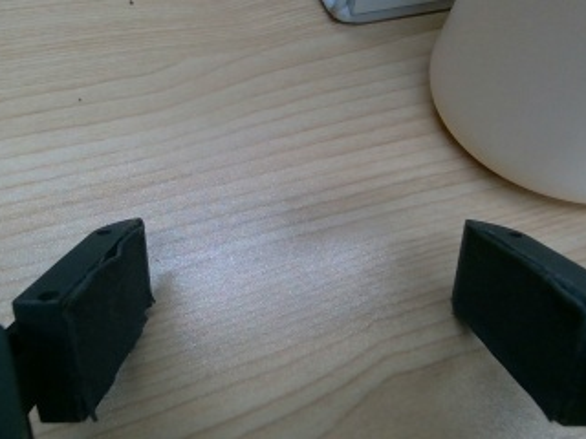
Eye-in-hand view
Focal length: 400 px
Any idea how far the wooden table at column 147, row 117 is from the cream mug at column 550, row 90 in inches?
It's about 4.5in.

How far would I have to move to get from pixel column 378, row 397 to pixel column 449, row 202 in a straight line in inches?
roughly 2.4in

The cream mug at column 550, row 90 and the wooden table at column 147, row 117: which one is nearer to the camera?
It's the cream mug.

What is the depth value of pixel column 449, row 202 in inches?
I'd estimate 4.8in.

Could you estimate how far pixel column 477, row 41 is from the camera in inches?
Roughly 4.3in.

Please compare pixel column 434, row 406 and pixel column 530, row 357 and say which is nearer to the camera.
Pixel column 530, row 357 is nearer.

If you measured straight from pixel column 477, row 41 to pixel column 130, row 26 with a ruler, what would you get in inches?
It's about 4.8in.

